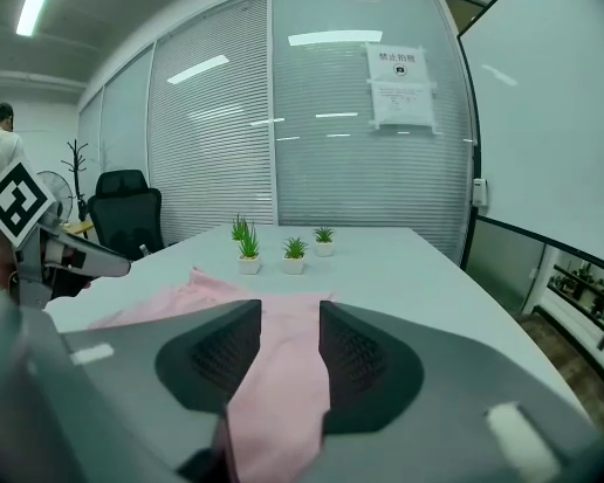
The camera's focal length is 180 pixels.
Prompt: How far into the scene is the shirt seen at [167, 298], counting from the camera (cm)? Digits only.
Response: 29.9

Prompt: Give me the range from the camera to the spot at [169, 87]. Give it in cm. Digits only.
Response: 80.1

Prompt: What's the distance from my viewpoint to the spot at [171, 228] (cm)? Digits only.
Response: 117.1

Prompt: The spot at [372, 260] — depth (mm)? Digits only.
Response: 503

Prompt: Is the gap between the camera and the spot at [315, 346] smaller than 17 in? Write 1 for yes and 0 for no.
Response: 1

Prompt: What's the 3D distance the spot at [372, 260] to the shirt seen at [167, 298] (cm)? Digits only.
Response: 51.7

